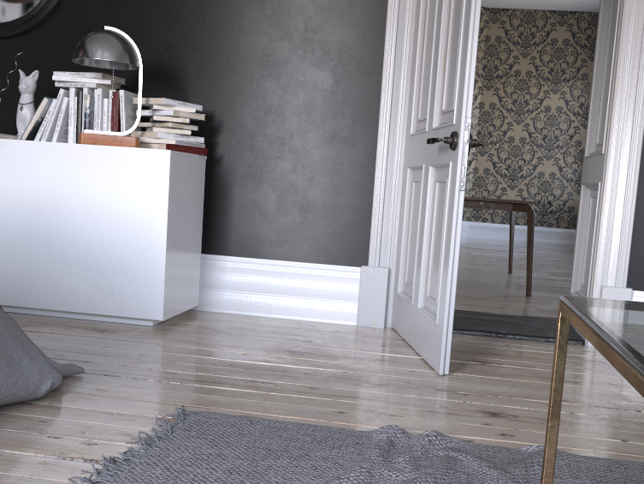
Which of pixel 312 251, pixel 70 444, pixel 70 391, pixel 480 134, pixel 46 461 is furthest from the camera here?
pixel 480 134

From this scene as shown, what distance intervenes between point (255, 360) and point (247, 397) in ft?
1.89

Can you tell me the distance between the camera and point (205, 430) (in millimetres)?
2287

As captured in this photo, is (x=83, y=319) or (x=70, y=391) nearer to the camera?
(x=70, y=391)

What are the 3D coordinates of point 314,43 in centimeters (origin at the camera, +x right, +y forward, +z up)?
(-4, 422, 109)

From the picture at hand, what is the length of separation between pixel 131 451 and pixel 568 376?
2.06 metres

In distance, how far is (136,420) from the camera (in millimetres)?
2362

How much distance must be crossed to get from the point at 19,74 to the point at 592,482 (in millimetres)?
3878

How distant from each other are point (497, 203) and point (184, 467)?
4.64 m

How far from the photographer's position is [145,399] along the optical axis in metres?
2.58

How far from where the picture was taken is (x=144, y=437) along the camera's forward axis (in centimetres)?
221

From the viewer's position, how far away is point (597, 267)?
4050 mm

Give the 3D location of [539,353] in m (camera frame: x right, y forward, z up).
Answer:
(1.10, 3.81, -0.56)

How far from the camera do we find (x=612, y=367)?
3.57m

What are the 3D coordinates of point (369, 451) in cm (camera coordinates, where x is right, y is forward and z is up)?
(14, 218, -60)

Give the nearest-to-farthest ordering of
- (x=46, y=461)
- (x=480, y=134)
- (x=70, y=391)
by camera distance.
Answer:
1. (x=46, y=461)
2. (x=70, y=391)
3. (x=480, y=134)

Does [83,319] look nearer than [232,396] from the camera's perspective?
No

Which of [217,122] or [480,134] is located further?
[480,134]

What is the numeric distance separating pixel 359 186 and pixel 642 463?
2.34 metres

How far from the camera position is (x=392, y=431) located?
2305mm

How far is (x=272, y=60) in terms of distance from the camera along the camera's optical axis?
14.0 feet

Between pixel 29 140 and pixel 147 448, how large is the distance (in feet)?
8.49

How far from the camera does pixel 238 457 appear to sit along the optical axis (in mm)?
2083
